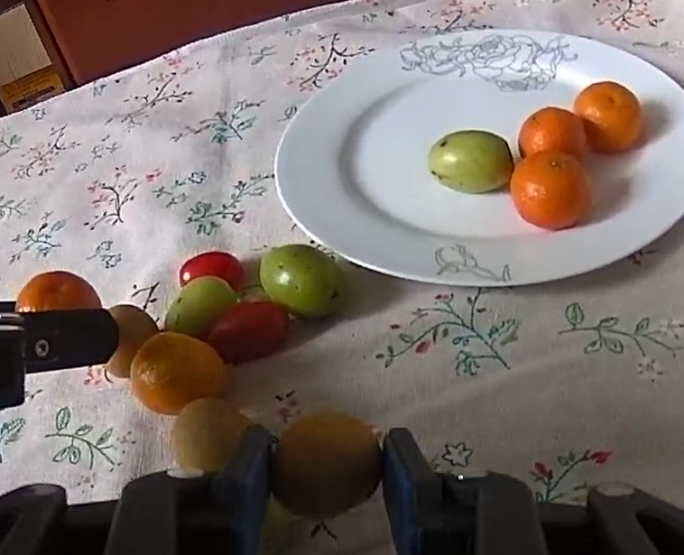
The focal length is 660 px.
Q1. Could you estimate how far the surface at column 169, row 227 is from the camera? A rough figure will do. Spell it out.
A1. Thirty-two centimetres

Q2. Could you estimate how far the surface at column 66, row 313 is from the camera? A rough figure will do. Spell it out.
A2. Eighteen centimetres

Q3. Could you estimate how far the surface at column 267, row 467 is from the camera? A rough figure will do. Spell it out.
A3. Thirteen centimetres

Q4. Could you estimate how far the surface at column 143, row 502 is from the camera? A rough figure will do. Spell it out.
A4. Nine centimetres

